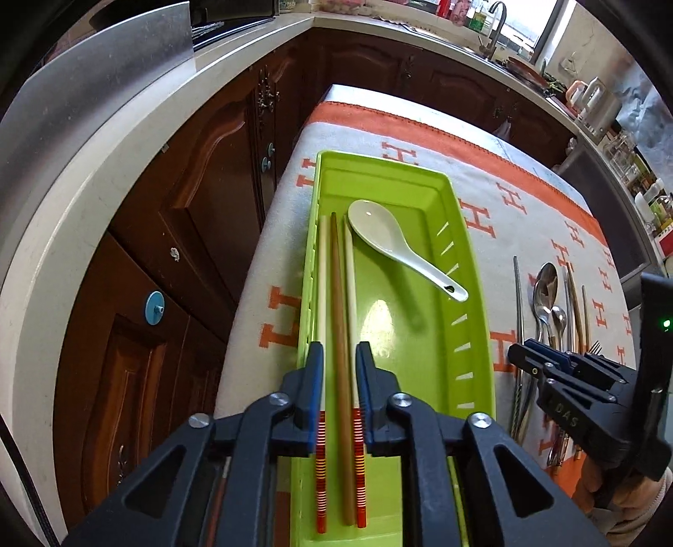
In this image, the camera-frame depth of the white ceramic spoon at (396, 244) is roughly 198mm.
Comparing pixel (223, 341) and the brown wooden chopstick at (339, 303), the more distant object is pixel (223, 341).
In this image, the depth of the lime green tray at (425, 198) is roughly 225mm.
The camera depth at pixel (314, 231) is 158mm.
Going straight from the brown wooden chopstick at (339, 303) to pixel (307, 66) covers 857mm.
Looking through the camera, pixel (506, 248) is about 243mm away.
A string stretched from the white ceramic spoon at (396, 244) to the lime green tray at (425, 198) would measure 69mm.
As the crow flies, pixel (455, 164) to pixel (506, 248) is 135mm.
